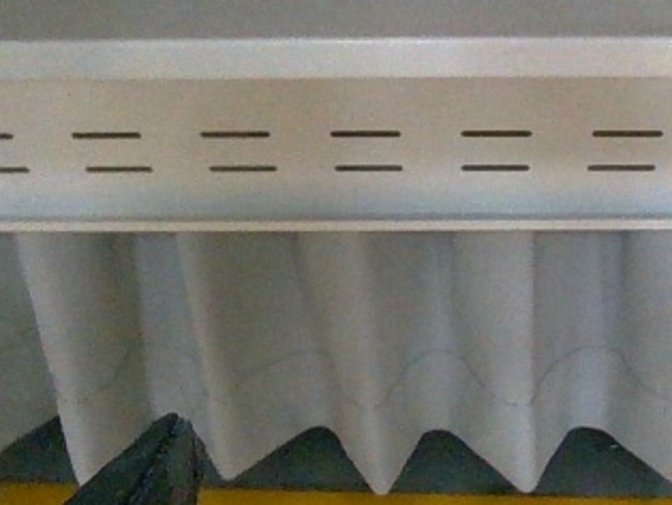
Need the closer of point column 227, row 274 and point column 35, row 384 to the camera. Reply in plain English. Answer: Point column 227, row 274.
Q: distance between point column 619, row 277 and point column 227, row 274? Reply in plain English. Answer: About 337 mm apart.
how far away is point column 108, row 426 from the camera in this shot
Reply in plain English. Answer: The depth is 767 mm.
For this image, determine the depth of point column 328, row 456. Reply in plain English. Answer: The camera is 802 mm from point column 328, row 456.
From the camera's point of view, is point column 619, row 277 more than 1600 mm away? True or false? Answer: False.
